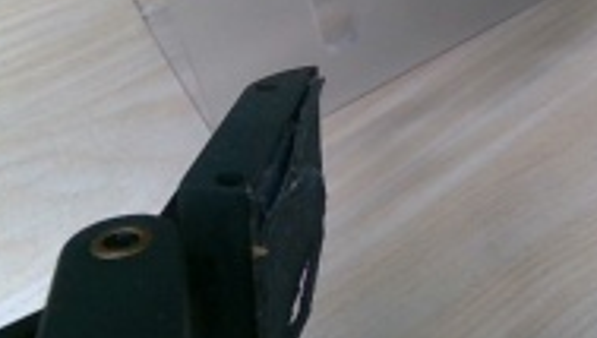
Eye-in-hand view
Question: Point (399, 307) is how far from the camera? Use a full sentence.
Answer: By my estimate, point (399, 307) is 166 millimetres from the camera.

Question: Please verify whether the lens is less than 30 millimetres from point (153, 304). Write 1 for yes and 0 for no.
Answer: 0

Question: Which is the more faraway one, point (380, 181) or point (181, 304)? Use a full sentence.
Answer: Measured from the camera, the farther of point (380, 181) and point (181, 304) is point (380, 181).

